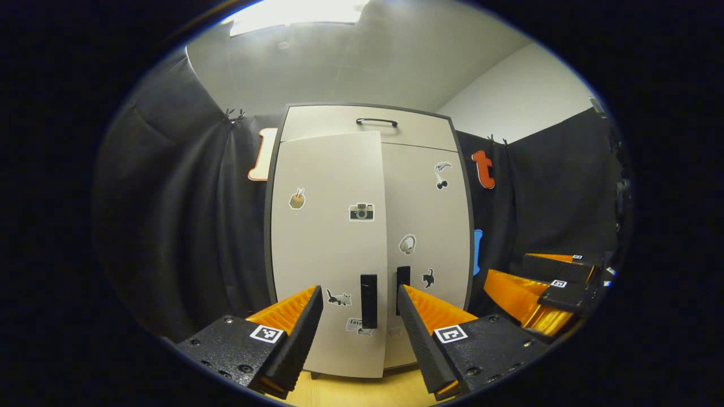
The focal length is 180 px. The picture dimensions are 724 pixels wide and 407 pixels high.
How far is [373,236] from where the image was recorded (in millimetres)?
313

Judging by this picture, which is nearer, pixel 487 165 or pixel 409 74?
pixel 487 165

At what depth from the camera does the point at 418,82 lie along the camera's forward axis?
1218 millimetres

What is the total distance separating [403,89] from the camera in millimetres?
1343

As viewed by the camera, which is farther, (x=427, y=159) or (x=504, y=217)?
(x=504, y=217)

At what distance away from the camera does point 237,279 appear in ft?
1.947

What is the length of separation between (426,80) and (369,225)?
1644mm

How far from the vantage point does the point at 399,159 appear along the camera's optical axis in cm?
43.8

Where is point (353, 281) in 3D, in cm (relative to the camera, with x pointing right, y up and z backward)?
(-1.8, -15.8, -30.3)

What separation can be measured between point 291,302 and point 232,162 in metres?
0.863

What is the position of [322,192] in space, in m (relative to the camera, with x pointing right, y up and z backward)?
(-0.081, 0.028, -0.343)

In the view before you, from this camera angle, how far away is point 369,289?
29.1cm

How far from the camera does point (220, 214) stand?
608mm

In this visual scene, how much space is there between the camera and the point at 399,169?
43.0 cm

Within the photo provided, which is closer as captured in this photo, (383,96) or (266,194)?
(266,194)

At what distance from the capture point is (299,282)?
31.7 centimetres

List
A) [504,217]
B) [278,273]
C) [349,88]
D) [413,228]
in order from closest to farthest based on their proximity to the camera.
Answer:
[278,273]
[413,228]
[504,217]
[349,88]

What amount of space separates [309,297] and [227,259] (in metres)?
0.746

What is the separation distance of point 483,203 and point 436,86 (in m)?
1.285

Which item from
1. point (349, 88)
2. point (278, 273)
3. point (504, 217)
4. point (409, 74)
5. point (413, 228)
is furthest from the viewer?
point (349, 88)

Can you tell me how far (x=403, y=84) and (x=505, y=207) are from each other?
1.419m

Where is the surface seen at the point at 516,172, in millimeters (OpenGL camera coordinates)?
(1037, 251, -890)

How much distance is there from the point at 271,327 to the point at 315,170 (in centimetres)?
32.9
